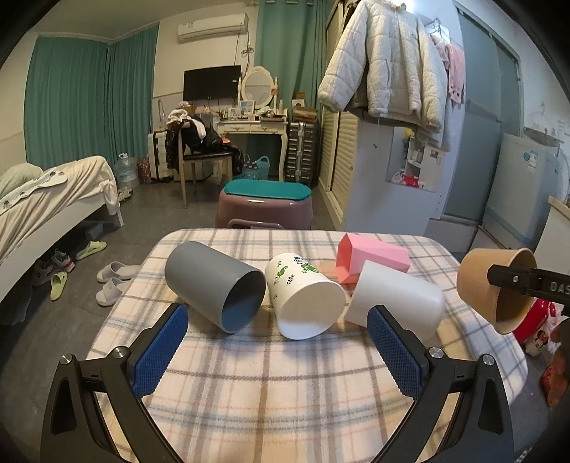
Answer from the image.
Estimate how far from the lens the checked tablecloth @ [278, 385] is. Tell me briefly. From the lens, the checked tablecloth @ [278, 385] is about 167mm away.
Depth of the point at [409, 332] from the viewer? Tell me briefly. The scene depth at the point at [409, 332] is 77mm.
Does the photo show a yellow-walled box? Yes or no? No
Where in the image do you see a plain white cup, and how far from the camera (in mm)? [399, 299], 181mm
